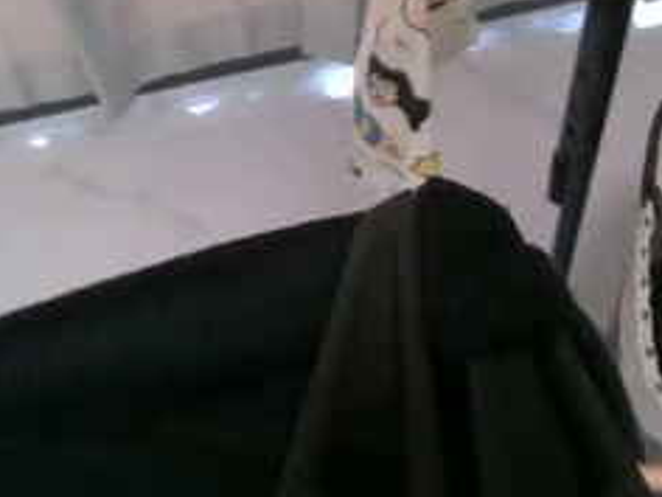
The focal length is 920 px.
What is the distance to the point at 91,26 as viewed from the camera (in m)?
1.546

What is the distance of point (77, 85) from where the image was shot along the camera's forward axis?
5.468 ft

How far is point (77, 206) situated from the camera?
62.29 inches

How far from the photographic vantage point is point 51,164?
1.638 m

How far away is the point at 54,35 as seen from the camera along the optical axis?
5.247ft

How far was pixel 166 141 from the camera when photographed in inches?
65.10

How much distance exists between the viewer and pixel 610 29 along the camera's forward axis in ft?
2.444

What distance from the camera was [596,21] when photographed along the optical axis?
74.6 cm

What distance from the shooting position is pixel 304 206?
1.542m
